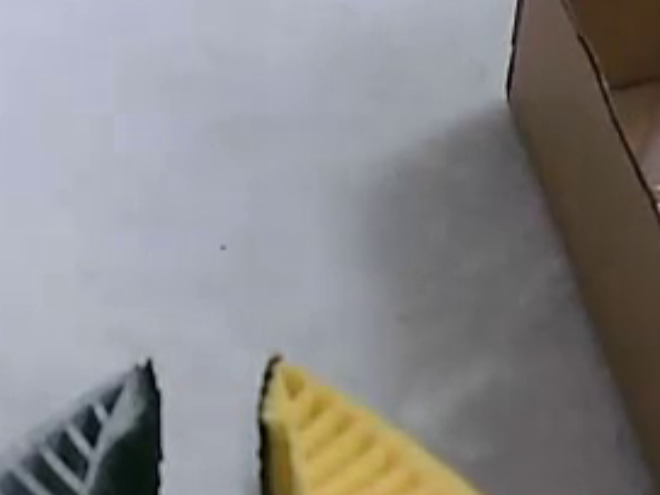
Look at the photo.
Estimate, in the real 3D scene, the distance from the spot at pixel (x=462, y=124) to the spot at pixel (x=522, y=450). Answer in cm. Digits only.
7
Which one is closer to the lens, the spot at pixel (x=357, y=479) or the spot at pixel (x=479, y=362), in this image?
spot at pixel (x=357, y=479)
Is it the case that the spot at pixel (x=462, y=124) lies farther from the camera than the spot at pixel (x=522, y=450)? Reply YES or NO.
YES.
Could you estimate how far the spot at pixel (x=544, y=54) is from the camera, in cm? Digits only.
20
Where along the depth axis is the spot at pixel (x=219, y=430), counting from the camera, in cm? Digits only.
19
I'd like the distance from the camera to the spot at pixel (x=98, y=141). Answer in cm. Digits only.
23
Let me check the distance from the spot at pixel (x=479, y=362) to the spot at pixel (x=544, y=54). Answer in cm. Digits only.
6
